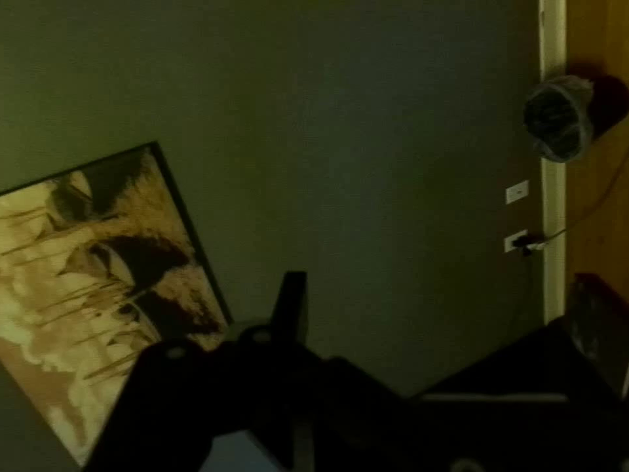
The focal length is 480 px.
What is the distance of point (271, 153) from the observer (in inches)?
56.94

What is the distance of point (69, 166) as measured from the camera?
1250mm

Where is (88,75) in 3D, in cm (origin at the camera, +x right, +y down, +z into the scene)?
(-54.3, -38.9, 119.9)

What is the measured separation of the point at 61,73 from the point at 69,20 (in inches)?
4.76

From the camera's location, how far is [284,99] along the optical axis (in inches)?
55.30

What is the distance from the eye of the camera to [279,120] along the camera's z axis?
1.42 meters

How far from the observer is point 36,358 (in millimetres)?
1367

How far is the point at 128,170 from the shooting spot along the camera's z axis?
4.247 feet

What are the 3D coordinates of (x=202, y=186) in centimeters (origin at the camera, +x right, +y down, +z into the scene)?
(-31.8, -14.2, 139.8)

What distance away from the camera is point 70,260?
1311mm

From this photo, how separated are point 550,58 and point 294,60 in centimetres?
100.5

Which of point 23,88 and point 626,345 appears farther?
point 23,88

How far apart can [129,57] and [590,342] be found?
129.4 cm

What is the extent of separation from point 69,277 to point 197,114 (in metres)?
0.55

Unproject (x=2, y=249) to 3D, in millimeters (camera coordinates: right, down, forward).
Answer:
(-771, 34, 1243)

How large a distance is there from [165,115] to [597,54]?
59.59 inches

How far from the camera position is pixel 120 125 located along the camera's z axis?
1262 mm

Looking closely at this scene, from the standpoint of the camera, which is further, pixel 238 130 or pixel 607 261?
pixel 607 261

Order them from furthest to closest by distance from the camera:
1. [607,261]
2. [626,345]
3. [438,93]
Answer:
[607,261], [438,93], [626,345]

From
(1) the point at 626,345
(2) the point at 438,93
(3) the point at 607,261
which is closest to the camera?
(1) the point at 626,345

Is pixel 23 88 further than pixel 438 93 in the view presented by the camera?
No

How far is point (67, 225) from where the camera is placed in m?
1.28

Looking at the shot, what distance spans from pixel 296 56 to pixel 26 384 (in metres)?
1.19
